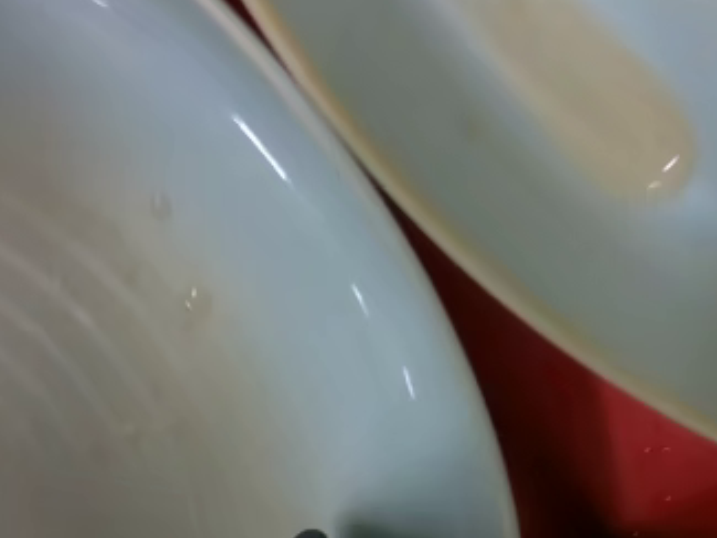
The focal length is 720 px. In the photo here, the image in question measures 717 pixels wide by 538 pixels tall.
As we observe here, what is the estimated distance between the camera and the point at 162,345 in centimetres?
9.5

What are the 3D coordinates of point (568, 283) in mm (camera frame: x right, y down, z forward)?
(24, 2, 79)

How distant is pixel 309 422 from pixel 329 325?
0.014m

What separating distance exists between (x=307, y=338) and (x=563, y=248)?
0.032 meters

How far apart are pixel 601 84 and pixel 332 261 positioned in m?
0.036

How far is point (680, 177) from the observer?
71mm

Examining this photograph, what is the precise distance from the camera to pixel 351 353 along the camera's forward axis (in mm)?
87

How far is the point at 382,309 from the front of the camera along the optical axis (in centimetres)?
8.4

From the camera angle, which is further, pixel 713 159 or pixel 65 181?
pixel 65 181

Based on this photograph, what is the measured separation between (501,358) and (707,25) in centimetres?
4.3

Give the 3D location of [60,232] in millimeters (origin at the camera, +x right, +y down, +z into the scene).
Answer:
(-37, -4, 98)

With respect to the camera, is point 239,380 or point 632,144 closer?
point 632,144

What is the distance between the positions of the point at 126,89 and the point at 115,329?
0.031m

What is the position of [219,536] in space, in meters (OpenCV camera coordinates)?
(-0.019, 0.038, 0.102)

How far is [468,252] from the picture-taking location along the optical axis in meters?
0.081

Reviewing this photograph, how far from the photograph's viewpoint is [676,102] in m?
0.069

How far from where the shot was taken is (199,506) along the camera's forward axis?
3.99 inches

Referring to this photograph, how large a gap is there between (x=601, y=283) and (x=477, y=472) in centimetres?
2.8

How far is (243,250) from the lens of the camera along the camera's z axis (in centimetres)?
8.9

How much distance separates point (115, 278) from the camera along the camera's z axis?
9.7 centimetres
